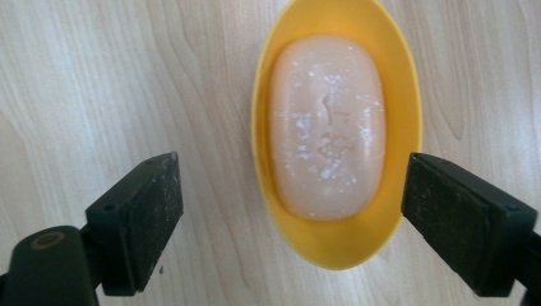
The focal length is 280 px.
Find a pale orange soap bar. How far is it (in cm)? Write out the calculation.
Pixel: (327, 110)
Opposite edges: (327, 36), (327, 219)
Span in pixels = 219 - 36 = 183 px
Actual span ≈ 8.8 cm
Depth = focal length * actual span / span in pixels = 280 * 8.8 / 183 = 13.5 cm
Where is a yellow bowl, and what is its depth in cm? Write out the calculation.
Pixel: (334, 244)
Opposite edges: (251, 134), (420, 134)
Span in pixels = 420 - 251 = 169 px
Actual span ≈ 7.6 cm
Depth = focal length * actual span / span in pixels = 280 * 7.6 / 169 = 12.6 cm
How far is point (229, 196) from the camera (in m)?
0.18
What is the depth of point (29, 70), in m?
0.17
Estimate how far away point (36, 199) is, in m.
0.18
